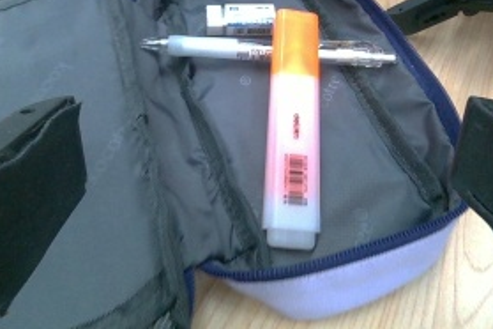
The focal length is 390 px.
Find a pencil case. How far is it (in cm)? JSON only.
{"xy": [165, 223], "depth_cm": 15.0}
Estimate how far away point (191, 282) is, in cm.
14.4
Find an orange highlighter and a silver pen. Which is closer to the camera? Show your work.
Orange highlighter: pixel (292, 165), depth ≈ 17.5 cm
Silver pen: pixel (341, 52), depth ≈ 22.1 cm
Comparison: 17.5 < 22.1
Answer: orange highlighter
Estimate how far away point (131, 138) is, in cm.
16.5
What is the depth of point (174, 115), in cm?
20.2
